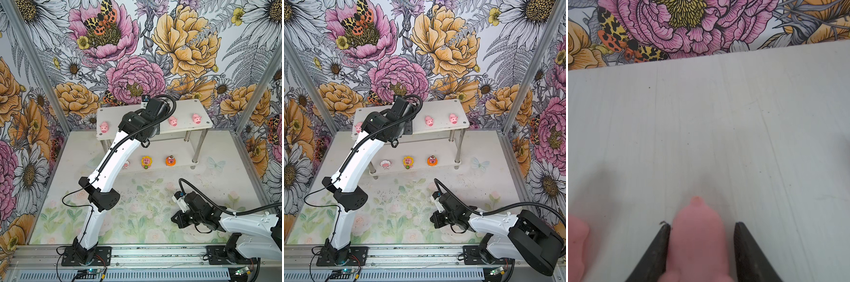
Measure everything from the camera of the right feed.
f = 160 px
Prompt: From fingertips to the pink pig at pixel x=697, y=242, what's the distance? Reply in plain English.
Response: The gap between the jaw tips and the pink pig at pixel x=697, y=242 is about 0.7 in.

